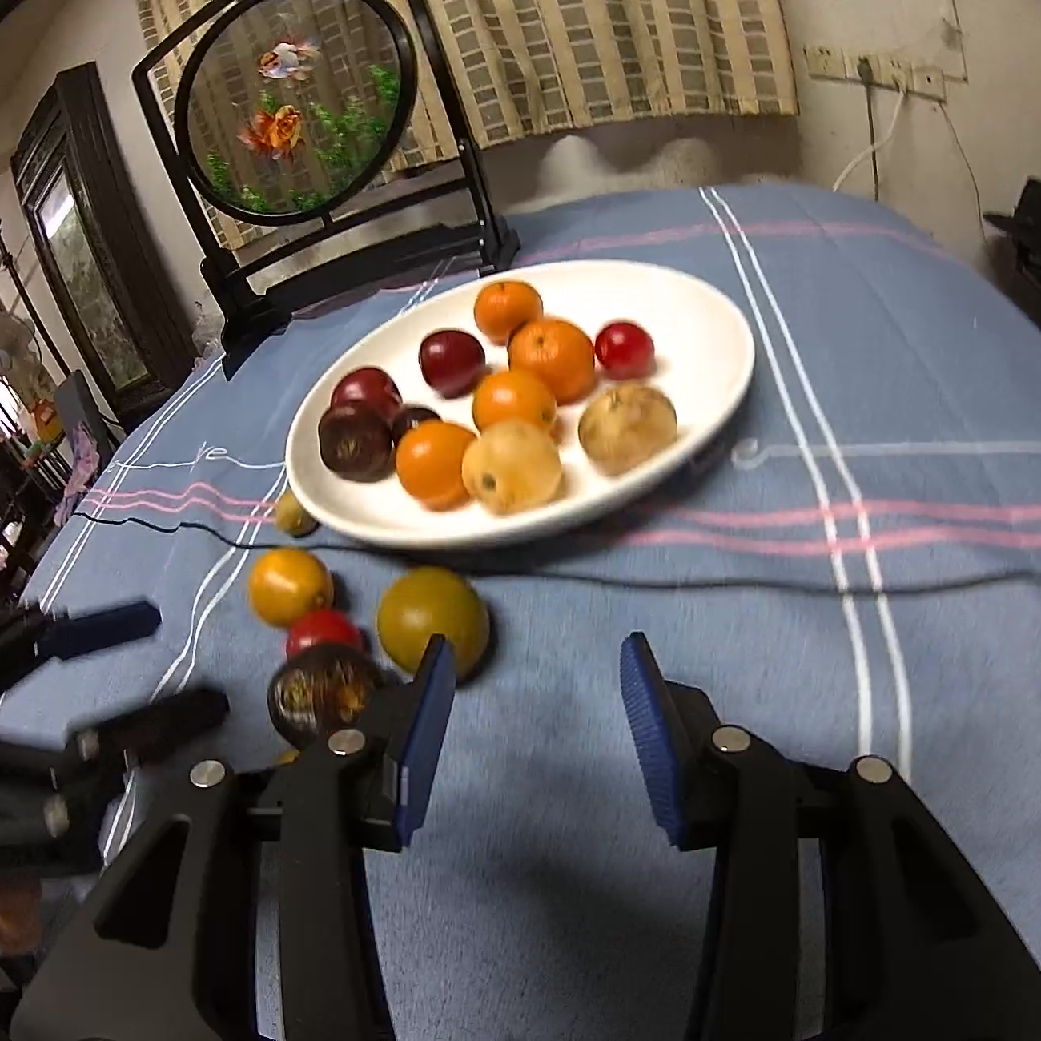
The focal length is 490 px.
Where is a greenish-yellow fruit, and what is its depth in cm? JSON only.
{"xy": [432, 619], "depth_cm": 15.1}
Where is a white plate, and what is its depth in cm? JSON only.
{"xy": [708, 319], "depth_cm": 24.1}
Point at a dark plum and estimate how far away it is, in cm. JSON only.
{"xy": [322, 693], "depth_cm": 13.2}
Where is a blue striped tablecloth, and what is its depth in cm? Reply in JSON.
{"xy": [948, 641], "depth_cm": 11.6}
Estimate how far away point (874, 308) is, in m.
0.235
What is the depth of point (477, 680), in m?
0.163
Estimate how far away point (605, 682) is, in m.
0.149
